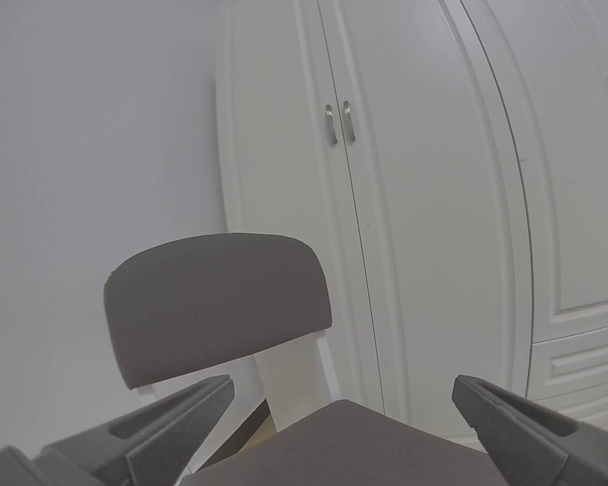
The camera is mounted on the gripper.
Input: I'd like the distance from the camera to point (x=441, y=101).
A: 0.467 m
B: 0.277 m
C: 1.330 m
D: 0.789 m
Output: A
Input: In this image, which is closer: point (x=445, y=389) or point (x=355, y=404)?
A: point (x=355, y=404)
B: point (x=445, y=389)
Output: A
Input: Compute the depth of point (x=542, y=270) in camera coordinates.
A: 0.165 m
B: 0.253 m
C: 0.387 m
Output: C
